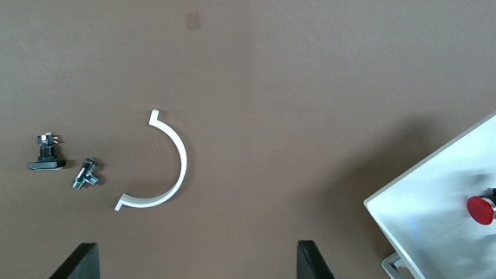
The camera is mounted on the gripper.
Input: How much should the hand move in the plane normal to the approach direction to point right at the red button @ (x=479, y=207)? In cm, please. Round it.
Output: right 35, down 7
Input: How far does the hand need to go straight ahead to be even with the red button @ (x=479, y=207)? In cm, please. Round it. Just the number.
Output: 27
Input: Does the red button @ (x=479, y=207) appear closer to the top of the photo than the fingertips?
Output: yes
